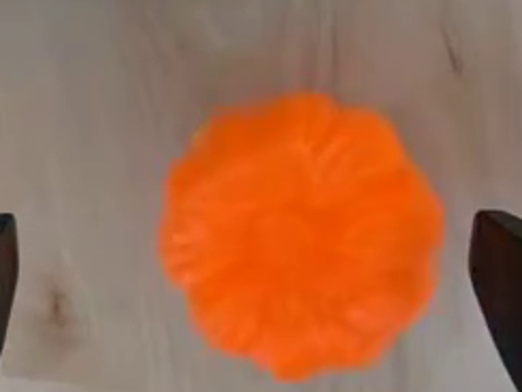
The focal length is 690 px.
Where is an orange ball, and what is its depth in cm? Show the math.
Location: (301, 231)
Opposite edges: (164, 269), (440, 204)
Size in pixels = sqrt((440 - 164)**2 + (269 - 204)**2) = 284 px
Real size ~ 4.6 cm
Distance = focal length * real size / size in pixels = 690 * 4.6 / 284 = 11.2 cm
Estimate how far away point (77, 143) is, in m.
0.154
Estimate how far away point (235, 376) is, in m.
0.159
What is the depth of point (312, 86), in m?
0.140
